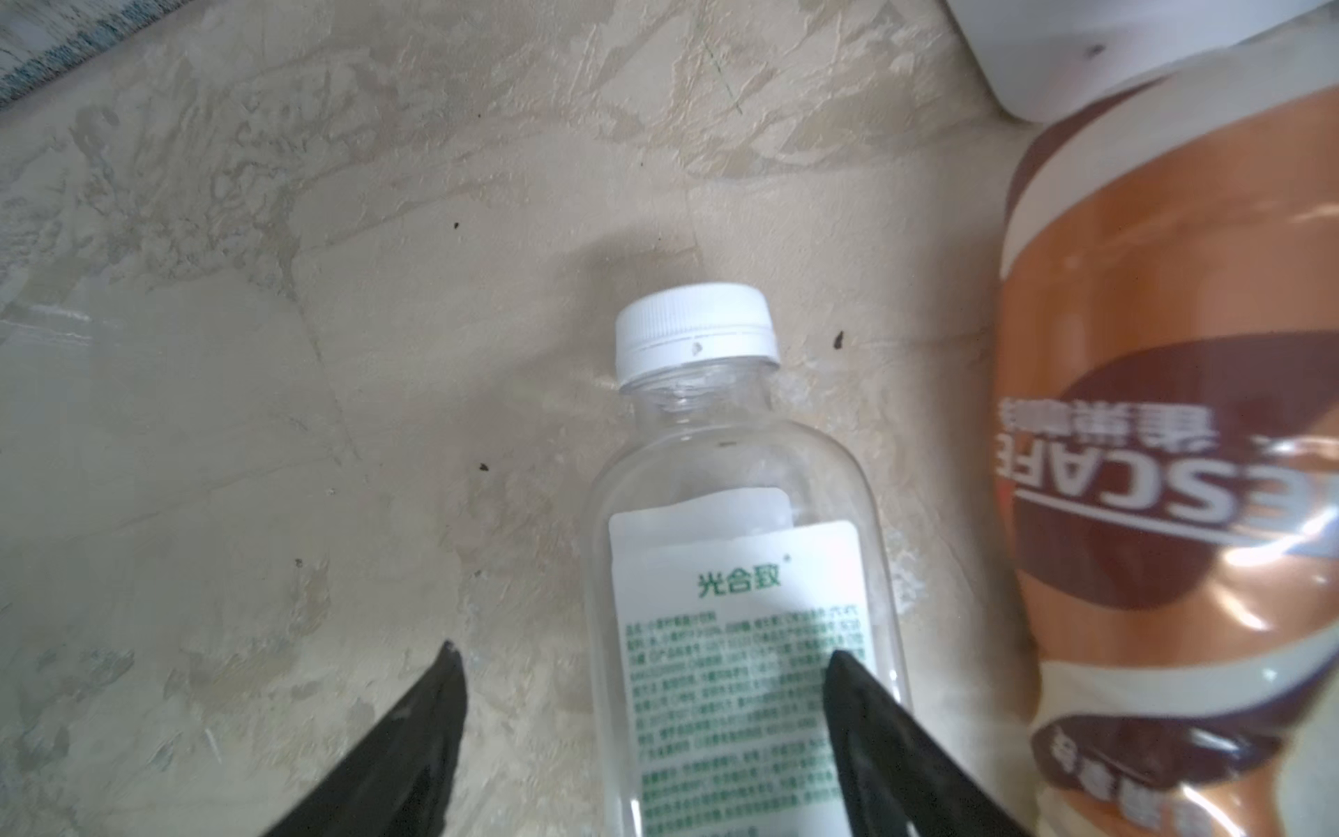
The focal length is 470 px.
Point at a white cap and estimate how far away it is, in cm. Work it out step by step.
Pixel: (690, 323)
Endpoints: (685, 285), (697, 362)
Apparent span = √((697 - 685)² + (362 - 285)²) = 78 px
Actual span ≈ 1.6 cm
Depth = focal length × actual span / apparent span = 470 × 1.6 / 78 = 9.6 cm
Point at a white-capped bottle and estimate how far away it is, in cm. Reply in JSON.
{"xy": [718, 640], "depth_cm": 8.9}
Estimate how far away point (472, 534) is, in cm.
15.1
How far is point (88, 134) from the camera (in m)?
0.196
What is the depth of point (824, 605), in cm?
9.4
